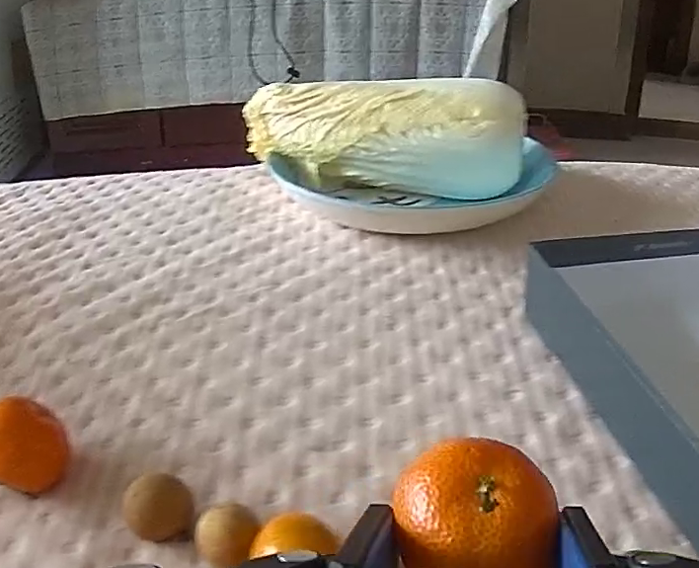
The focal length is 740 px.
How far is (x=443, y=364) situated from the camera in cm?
34.8

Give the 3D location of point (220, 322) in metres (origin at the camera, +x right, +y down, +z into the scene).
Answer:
(-0.068, 0.019, 0.385)

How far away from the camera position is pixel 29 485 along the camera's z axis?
26.6cm

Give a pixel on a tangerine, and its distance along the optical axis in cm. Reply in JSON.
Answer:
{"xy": [23, 445], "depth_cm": 26.4}

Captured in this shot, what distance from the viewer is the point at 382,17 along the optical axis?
1693 millimetres

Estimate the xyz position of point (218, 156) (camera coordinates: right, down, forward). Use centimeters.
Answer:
(-34.1, -32.8, 186.6)

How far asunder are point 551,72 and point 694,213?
177.5cm

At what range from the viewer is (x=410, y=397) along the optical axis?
0.326 metres

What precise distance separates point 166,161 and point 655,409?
1766 mm

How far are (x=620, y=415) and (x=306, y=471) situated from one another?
0.129m

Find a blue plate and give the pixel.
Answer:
(401,207)

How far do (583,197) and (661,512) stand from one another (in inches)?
12.69

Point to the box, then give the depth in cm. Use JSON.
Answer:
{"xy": [638, 405], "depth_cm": 26.4}

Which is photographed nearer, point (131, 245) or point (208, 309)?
point (208, 309)

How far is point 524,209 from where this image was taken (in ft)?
1.661

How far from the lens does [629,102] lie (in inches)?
86.74

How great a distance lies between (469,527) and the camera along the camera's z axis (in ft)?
0.440

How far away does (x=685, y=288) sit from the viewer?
0.387m

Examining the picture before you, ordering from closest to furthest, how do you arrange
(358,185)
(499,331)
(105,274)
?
1. (499,331)
2. (105,274)
3. (358,185)

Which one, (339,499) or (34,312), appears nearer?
(339,499)
